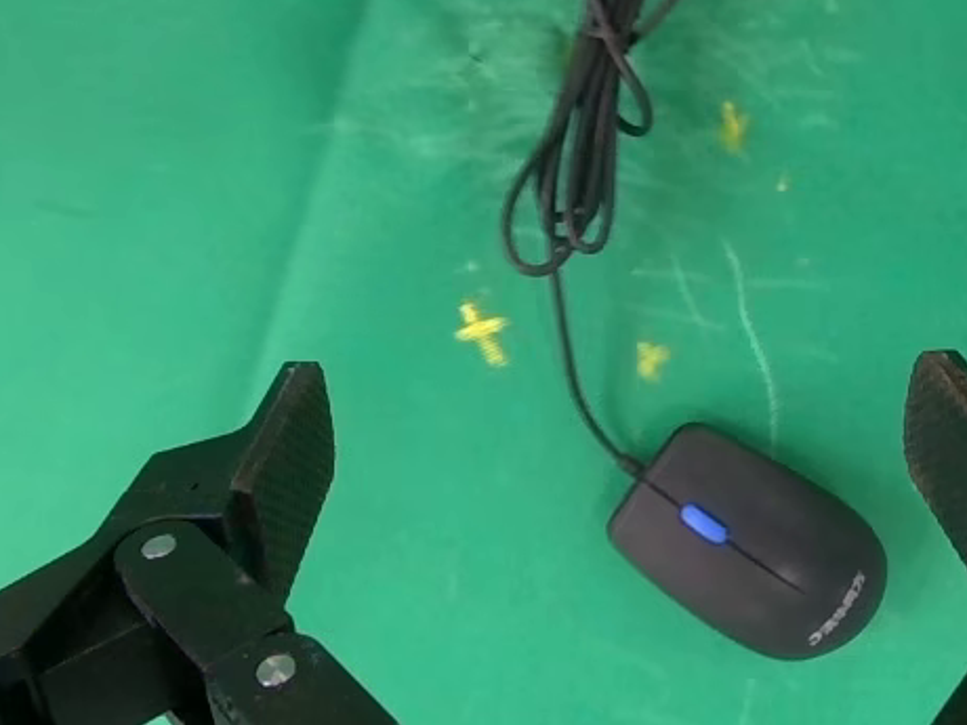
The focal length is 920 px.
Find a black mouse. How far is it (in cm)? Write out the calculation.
Location: (749, 541)
Edges: (708, 623), (795, 474)
Size in the image = sqrt((795 - 708)^2 + (623 - 474)^2) = 173 px
Actual size ≈ 5.8 cm
Depth = focal length * actual size / size in the image = 920 * 5.8 / 173 = 30.8 cm
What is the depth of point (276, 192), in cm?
24.9
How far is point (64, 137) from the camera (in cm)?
23.1
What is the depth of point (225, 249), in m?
0.25
